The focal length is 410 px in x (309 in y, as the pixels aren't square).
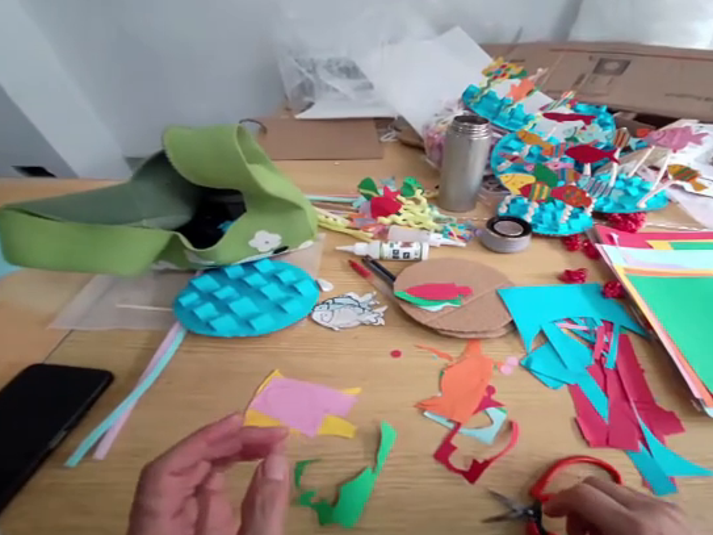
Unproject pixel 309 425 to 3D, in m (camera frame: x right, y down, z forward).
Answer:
(-0.035, 0.180, 0.377)

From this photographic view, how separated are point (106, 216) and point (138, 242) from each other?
0.239 ft

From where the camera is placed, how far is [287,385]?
41.1 cm

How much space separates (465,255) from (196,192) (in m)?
0.337

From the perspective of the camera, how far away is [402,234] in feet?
1.813

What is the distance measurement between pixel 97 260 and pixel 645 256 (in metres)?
0.611

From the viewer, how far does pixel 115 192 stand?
1.534 feet

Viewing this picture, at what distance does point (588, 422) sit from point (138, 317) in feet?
1.585

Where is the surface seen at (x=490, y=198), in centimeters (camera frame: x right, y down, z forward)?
(22.0, -14.9, 63.3)

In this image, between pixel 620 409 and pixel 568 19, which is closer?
pixel 620 409

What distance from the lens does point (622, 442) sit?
12.79 inches

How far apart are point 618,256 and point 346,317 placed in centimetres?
36.6

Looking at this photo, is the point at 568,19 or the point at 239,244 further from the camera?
the point at 568,19

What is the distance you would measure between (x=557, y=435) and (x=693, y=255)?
0.389 m

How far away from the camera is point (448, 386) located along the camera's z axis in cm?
39.1

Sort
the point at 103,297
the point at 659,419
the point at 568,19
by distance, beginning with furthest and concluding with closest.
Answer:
the point at 568,19, the point at 103,297, the point at 659,419

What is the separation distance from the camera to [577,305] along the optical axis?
17.68 inches

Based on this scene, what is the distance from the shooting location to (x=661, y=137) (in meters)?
0.508

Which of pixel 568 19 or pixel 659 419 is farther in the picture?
pixel 568 19

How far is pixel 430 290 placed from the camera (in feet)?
1.525

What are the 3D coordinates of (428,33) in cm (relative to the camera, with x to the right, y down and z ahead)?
(15.4, -64.5, 81.9)

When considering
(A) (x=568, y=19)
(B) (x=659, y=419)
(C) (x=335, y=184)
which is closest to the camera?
(B) (x=659, y=419)

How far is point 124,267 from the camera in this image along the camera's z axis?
1.373 feet
